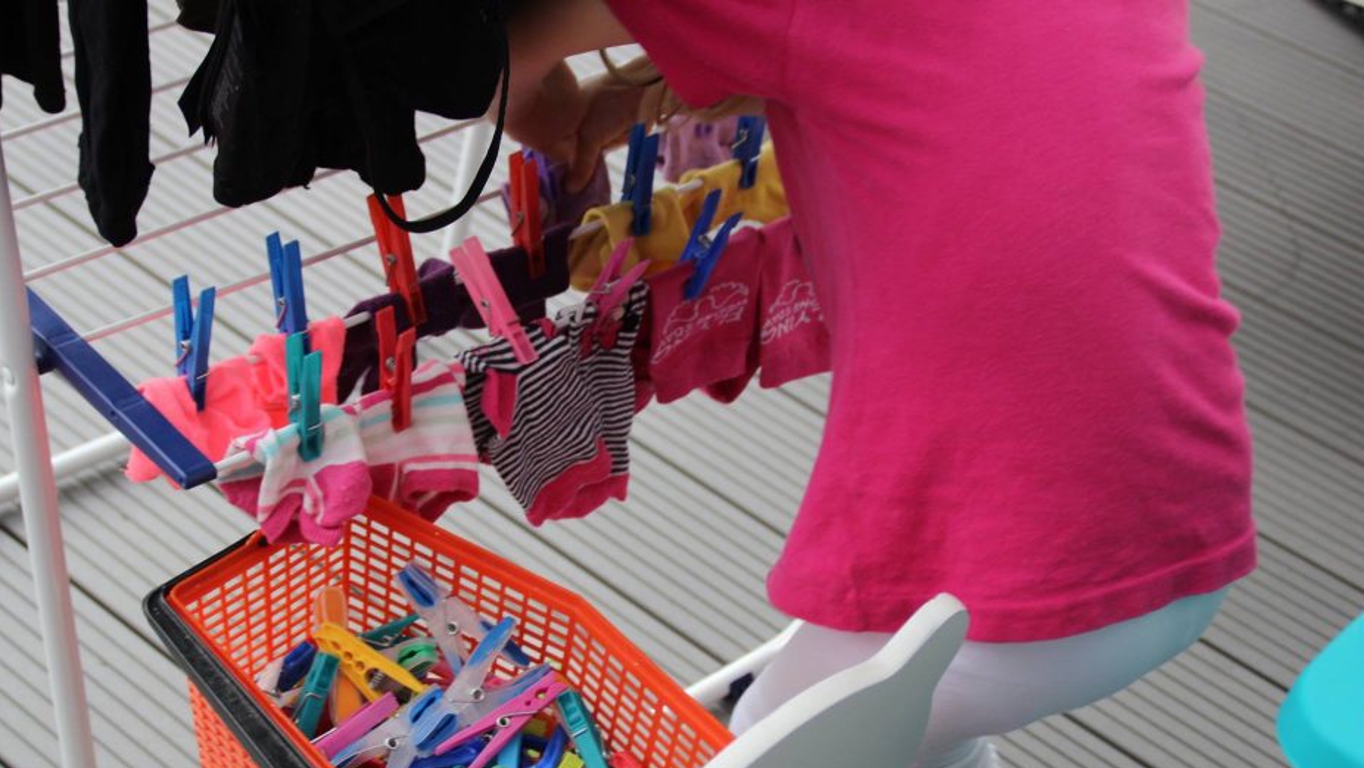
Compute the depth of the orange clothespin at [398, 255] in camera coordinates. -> Approximately 4.5 feet
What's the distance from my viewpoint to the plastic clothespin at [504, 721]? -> Approximately 4.6 feet
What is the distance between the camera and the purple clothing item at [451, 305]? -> Approximately 4.6 feet
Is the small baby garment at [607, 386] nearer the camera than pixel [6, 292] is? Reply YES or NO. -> NO
